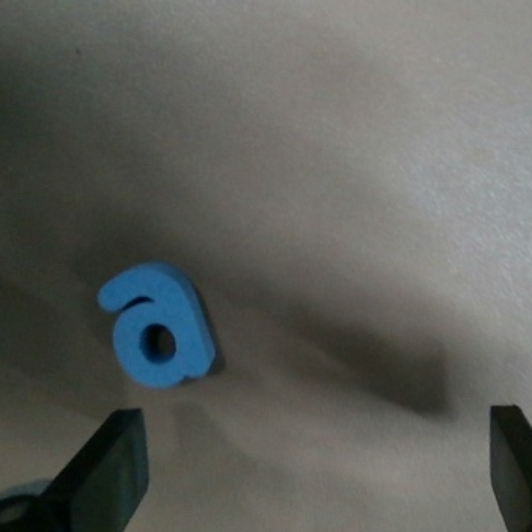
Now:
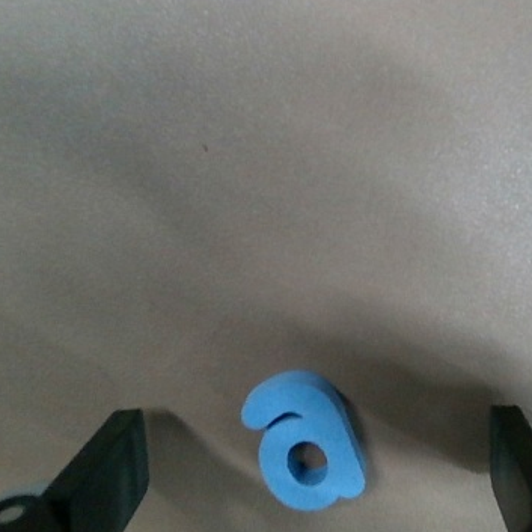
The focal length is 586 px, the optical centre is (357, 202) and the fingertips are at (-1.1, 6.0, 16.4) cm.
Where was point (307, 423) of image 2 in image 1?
[159, 307]
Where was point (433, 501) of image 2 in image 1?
[291, 398]
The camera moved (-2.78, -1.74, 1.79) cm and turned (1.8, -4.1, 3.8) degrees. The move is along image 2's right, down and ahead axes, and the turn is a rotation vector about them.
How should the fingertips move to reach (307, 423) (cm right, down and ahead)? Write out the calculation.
Match in image 1: (159, 307)
Lens distortion: small
With the camera's turn undone = (159, 307) rotated by (-1.8, 4.1, -3.8) degrees = (211, 335)
Disparity in x = 211 − 307 = -96 px
Pixels from centre = 211 − 357 = -146 px
Depth = (focal length × move right − pixels from centre × move ahead) ÷ disparity = (586 × (-2.78) − (-146) × 1.79) ÷ (-96) = (-1629.08 − (-261.34)) ÷ (-96) = -1367.74 ÷ (-96) = 14.2 cm
Right of the camera = (x − centre x) × depth ÷ focal length = (307 − 357) × 14.2 ÷ 586 = -1.2 cm
Down from the camera = (y − centre y) × depth ÷ focal length = (423 − 202) × 14.2 ÷ 586 = 5.4 cm
Offset = (right, down, depth) − fingertips = (-1.2, 5.4, 14.2) − (-1.1, 6.0, 16.4) = (-0.1, -0.6, -2.2) cm
Between the fingers? yes
